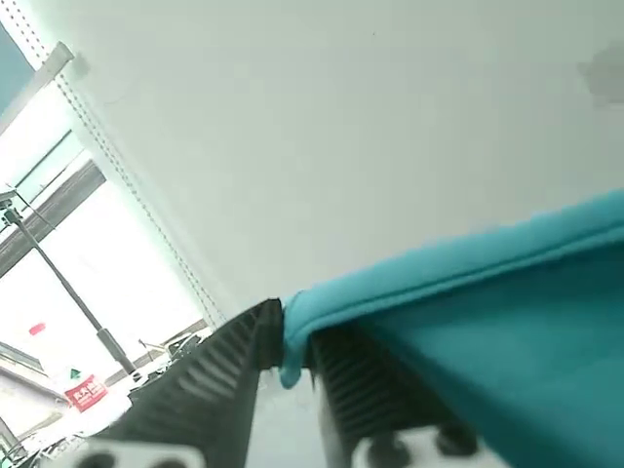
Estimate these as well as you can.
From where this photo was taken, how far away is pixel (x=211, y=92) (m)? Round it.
about 0.51 m

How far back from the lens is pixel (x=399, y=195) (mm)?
about 469 mm

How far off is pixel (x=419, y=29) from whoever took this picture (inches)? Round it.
about 17 in

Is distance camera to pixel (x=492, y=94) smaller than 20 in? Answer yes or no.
yes

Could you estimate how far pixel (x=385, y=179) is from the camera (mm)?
about 470 mm

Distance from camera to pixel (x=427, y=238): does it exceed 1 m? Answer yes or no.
no

